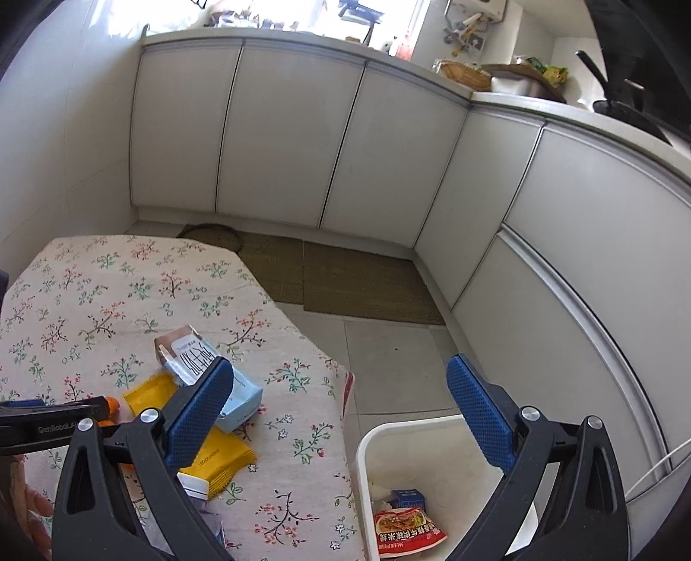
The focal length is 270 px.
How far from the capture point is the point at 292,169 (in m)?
0.834

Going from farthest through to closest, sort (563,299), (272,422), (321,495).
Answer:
1. (563,299)
2. (272,422)
3. (321,495)

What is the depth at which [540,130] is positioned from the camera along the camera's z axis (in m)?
0.436

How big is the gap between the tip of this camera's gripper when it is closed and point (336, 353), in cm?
55.6

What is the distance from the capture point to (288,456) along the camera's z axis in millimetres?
212

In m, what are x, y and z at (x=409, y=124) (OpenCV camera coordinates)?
(0.236, -0.549, 0.761)

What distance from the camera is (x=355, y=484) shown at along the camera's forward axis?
210 millimetres

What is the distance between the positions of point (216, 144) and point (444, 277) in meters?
0.896

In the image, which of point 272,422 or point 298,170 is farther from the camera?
point 298,170

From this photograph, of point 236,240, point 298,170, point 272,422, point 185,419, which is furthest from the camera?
point 236,240

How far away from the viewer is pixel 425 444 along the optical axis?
29.7cm

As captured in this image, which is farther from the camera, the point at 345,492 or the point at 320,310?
the point at 320,310

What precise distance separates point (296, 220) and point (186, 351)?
0.789 metres

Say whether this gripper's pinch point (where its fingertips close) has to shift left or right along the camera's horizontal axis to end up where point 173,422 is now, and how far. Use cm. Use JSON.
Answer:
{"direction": "left", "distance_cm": 5.1}

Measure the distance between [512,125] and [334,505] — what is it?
89.3 cm

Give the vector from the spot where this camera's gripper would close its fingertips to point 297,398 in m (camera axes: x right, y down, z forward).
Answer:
(-0.047, 0.083, 0.136)

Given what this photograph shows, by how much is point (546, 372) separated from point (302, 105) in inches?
38.25

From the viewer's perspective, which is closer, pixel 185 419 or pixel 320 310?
pixel 185 419

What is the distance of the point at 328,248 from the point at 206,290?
73.2 centimetres

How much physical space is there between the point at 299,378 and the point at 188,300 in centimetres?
18.6

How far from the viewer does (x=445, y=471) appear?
1.145 feet

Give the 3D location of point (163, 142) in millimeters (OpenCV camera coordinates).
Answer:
(-621, -508, 685)

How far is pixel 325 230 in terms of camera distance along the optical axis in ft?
3.289

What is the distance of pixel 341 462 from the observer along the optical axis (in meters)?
0.220

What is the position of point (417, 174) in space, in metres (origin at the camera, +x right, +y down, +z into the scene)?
(0.281, -0.405, 0.880)

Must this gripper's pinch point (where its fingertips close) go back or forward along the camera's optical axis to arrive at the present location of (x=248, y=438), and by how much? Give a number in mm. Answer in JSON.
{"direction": "forward", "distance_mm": 86}

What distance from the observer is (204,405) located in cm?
7.7
